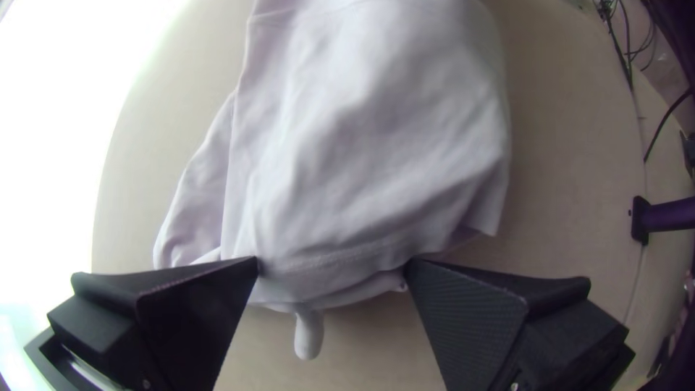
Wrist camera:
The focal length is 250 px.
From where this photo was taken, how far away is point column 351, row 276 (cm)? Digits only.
10.4
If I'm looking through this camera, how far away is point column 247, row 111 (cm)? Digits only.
14.8
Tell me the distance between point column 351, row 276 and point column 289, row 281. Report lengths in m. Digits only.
0.028
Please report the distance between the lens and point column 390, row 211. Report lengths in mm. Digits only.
93
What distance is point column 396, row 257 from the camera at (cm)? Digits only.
10.2
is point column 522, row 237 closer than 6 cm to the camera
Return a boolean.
false
